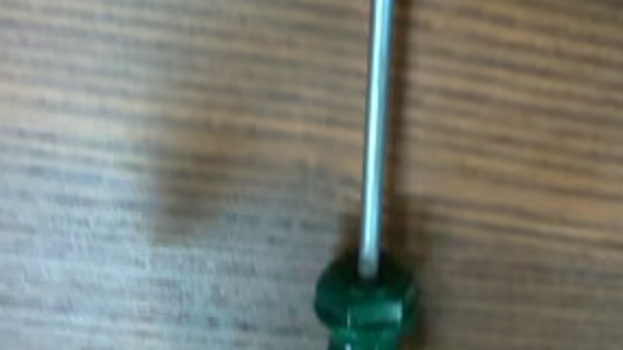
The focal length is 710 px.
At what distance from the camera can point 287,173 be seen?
0.372 ft

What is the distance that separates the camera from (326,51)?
0.341 ft

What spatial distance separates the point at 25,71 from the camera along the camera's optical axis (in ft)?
0.366

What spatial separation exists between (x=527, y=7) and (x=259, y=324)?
70mm

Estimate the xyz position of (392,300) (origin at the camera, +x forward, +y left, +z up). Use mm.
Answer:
(105, -12, -19)

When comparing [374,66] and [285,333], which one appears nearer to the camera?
[374,66]

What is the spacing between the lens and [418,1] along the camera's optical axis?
99 mm

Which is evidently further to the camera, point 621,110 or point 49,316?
point 49,316

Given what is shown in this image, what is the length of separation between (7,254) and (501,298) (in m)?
0.084

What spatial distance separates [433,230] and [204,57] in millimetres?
45

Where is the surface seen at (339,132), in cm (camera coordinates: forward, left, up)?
(10.9, -0.5, 0.7)

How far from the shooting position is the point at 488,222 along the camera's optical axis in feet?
0.369

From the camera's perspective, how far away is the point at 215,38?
105 millimetres

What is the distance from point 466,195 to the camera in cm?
11.1

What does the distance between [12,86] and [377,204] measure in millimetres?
58

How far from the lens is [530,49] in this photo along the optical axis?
100 millimetres

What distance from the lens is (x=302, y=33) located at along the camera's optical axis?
10.3 centimetres

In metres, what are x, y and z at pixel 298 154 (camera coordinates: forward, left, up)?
(0.112, 0.002, 0.003)

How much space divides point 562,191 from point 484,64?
0.081 feet

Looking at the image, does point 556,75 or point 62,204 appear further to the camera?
point 62,204

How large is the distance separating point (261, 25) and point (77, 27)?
2.7 cm
